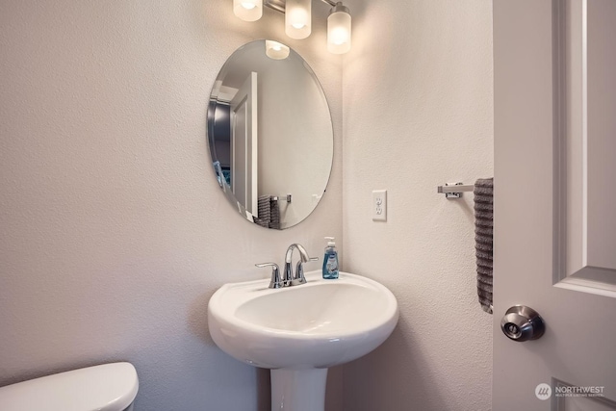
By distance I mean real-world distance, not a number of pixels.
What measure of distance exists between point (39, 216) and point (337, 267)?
3.24ft

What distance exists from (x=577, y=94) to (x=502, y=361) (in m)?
0.49

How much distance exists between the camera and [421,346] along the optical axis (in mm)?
973

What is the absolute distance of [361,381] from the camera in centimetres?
119

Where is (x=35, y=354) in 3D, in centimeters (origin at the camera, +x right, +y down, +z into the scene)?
(-77, 42, 79)

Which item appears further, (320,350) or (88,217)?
(88,217)

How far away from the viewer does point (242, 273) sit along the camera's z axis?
1089 mm

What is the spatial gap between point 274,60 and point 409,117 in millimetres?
608

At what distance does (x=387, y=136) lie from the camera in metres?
1.10

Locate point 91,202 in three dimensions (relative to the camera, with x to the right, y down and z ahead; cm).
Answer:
(-66, -1, 86)

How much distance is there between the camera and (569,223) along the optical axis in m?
0.47

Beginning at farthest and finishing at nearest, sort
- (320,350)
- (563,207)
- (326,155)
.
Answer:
(326,155) → (320,350) → (563,207)

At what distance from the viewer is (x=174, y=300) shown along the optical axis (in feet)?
3.16

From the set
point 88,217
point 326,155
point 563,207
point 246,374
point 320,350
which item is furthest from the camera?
point 326,155

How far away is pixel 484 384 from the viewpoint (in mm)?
796

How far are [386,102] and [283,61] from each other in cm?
47

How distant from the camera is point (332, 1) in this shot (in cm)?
126

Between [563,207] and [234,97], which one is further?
[234,97]

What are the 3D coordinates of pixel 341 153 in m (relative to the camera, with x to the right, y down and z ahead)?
(0.16, -0.25, 1.33)

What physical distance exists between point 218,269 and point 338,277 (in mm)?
484

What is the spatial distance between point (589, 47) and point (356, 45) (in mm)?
961

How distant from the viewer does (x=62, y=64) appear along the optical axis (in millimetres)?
830

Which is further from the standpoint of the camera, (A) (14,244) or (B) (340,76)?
(B) (340,76)
